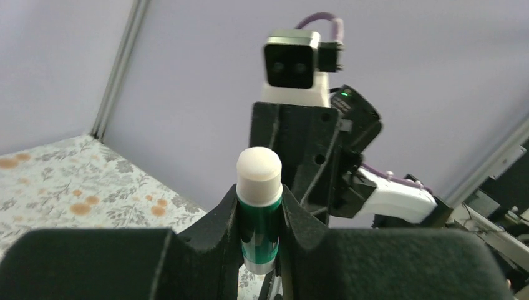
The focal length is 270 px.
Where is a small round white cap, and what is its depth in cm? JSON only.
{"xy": [259, 187], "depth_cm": 10.3}
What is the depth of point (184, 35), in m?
0.778
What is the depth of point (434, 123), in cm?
71.2
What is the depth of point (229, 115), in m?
0.818
